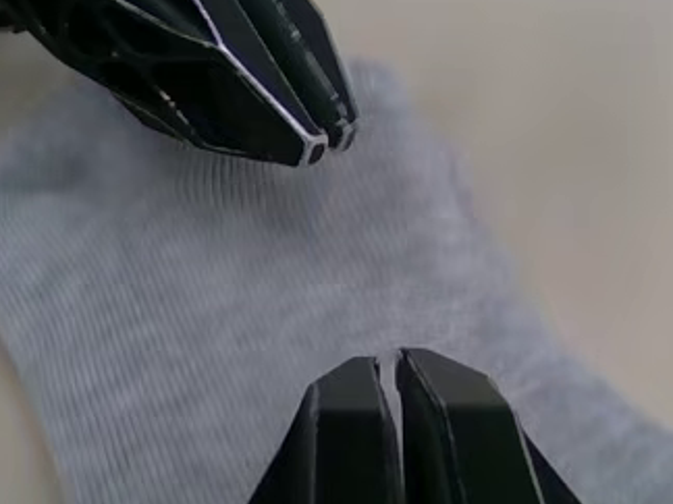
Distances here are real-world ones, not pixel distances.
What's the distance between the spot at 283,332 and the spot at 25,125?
0.074 m
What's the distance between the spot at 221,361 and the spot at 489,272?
0.044 m
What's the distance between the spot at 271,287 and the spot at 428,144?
0.044 m
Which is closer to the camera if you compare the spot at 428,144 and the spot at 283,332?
the spot at 283,332
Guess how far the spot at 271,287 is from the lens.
0.123 m
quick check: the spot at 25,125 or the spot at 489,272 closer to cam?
the spot at 489,272
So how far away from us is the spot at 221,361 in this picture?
0.115 m
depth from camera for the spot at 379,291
0.122 m
